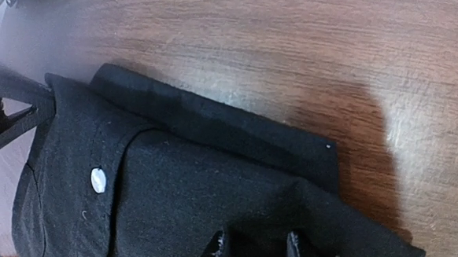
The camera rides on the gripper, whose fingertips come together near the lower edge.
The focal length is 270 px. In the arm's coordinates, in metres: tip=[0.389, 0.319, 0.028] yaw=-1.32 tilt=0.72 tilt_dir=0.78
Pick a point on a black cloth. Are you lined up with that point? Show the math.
Black cloth: at (197, 167)
Where the gripper would land if lowered vertically: (258, 244)
Gap right in the picture ≈ -0.025 m
Gap up in the picture ≈ 0.030 m
Picture right, in the arm's axes = (cos(yaw), sin(yaw)) = (cos(-1.32), sin(-1.32)) = (0.248, -0.969)
Picture up, in the arm's axes = (-sin(yaw), cos(yaw)) = (0.969, 0.248)
Move = gap right × picture right + gap up × picture up = -0.025 × (0.248, -0.969) + 0.030 × (0.969, 0.248) = (0.023, 0.032) m
New position = tip + move = (0.389, 0.319) + (0.023, 0.032) = (0.412, 0.351) m
Distance to move = √(0.023² + 0.032²) = 0.039 m
Lined up (within 0.02 m)? 0.039 ≥ 0.02, so no
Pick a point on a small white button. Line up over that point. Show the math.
Small white button: at (98, 178)
Where the gripper would land if lowered vertically: (258, 244)
Gap right in the picture ≈ -0.094 m
Gap up in the picture ≈ 0.019 m
Picture right, in the arm's axes = (cos(yaw), sin(yaw)) = (cos(-1.32), sin(-1.32)) = (0.248, -0.969)
Picture up, in the arm's axes = (-sin(yaw), cos(yaw)) = (0.969, 0.248)
Move = gap right × picture right + gap up × picture up = -0.094 × (0.248, -0.969) + 0.019 × (0.969, 0.248) = (-0.005, 0.096) m
New position = tip + move = (0.389, 0.319) + (-0.005, 0.096) = (0.384, 0.415) m
Distance to move = √((-0.005)² + 0.096²) = 0.096 m
Already lined up (within 0.02 m)? 0.096 ≥ 0.02, so no
